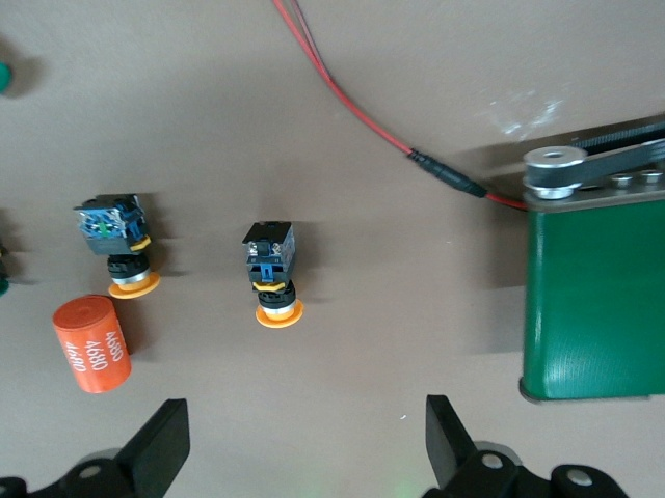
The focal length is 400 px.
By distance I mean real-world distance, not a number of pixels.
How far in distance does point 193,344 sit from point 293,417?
13.4 cm

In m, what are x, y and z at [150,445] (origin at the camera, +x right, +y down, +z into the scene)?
(-0.054, 0.056, 0.117)

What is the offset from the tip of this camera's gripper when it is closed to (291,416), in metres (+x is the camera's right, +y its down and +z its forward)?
(-0.037, 0.113, 0.266)

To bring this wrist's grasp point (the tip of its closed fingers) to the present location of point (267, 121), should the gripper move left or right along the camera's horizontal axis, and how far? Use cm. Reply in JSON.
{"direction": "left", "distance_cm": 3.5}

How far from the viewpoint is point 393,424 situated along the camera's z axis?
1.383 ft

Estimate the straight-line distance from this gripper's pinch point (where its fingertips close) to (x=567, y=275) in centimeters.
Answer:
16.8

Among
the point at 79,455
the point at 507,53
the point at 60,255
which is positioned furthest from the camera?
the point at 79,455

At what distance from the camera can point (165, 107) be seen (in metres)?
0.271

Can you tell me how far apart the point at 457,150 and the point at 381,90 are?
6.4 cm

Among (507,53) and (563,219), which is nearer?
(563,219)

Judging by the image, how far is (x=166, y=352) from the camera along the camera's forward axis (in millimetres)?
398

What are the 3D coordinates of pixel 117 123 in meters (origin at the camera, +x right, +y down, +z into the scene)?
(-0.153, -0.091, 0.280)

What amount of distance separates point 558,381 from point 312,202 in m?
0.213

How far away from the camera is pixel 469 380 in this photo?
1.239 ft

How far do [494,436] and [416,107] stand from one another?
1.134ft

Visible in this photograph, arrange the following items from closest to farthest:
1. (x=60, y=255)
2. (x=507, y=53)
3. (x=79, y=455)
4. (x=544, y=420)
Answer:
(x=507, y=53) → (x=60, y=255) → (x=544, y=420) → (x=79, y=455)

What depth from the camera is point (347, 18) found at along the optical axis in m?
0.234

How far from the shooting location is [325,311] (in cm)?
35.1

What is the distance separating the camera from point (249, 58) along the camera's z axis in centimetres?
25.0

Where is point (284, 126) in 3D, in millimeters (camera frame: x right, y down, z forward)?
(-35, -86, 270)

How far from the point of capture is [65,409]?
1.520 ft

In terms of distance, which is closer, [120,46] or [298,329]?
[120,46]

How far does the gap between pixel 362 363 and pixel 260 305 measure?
11.6 cm

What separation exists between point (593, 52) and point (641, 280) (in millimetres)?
135

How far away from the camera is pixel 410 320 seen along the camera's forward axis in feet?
1.138

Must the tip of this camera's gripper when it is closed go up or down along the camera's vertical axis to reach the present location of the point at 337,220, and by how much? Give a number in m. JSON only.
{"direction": "up", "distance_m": 0.087}

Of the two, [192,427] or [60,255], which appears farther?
[192,427]
